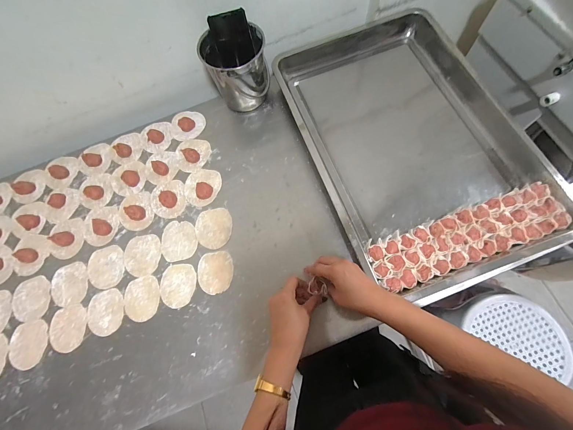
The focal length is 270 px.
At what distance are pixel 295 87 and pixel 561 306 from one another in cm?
141.4

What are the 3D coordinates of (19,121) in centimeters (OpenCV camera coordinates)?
(-57.0, -19.9, 56.8)

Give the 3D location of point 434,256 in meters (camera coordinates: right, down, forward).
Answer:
(0.255, 0.072, 0.458)

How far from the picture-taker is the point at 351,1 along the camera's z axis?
0.61 metres

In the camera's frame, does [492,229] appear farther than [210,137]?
No

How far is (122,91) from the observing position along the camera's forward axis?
0.59m

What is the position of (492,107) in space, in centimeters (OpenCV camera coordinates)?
(41.5, -21.6, 53.4)

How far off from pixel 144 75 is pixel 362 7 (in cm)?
53.0

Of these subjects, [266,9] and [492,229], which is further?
[266,9]

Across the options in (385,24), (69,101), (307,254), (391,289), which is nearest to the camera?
(391,289)

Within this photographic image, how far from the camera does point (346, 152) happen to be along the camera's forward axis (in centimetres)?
57.9

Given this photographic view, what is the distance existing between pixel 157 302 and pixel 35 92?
501 millimetres

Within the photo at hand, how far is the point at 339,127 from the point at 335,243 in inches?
10.76

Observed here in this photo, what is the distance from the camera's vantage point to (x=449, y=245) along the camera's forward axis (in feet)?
1.51

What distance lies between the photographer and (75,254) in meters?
0.54

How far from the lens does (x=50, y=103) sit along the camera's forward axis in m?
0.56

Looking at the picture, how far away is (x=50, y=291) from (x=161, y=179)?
30.5cm

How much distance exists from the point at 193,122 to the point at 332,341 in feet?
1.80

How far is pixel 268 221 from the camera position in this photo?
21.24 inches

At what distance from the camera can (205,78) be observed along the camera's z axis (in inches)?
25.60

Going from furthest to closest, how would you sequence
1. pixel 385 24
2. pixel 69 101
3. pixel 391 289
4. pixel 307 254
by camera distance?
pixel 385 24
pixel 69 101
pixel 307 254
pixel 391 289

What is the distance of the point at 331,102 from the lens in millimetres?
645
